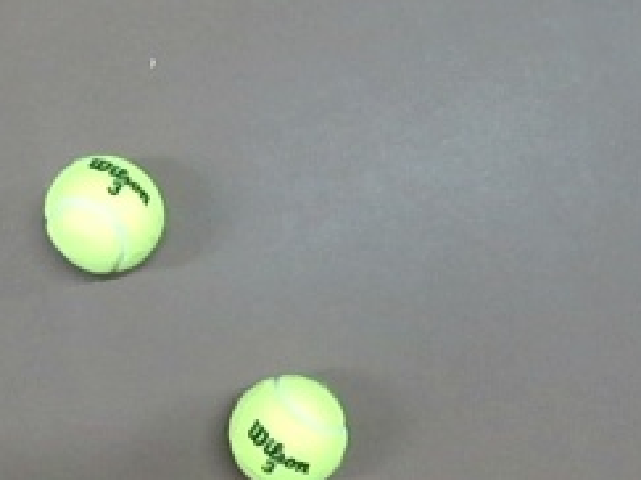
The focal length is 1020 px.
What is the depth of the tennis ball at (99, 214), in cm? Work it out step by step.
Real span ≈ 6.7 cm
Endpoints: (46, 214), (164, 214)
Apparent span = 164 - 46 = 118 px
Distance from the camera = focal length * real span / apparent span = 1020 * 6.7 / 118 = 57.9 cm
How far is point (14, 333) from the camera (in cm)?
63.3
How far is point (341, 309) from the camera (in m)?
0.627
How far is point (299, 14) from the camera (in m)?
0.623
